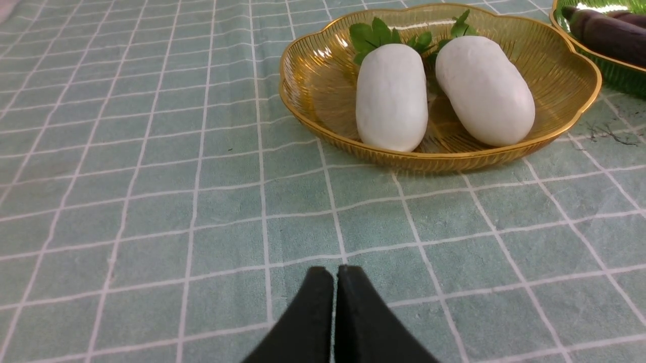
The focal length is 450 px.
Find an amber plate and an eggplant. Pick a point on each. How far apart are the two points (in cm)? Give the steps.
Amber plate: at (319, 71), depth ≈ 43.2 cm
Eggplant: at (611, 37), depth ≈ 40.2 cm
Gap in the image plane ≈ 25.8 cm
Depth gap = 43.2 − 40.2 = 3.0 cm
Distance = √(gap in the image plane² + depth gap²) = √(25.8² + 3.0²) = 26.0 cm
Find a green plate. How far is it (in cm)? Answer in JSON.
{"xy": [624, 76], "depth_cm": 36.1}
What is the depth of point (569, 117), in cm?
31.6
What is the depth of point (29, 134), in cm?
40.3
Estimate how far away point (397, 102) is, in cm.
31.9
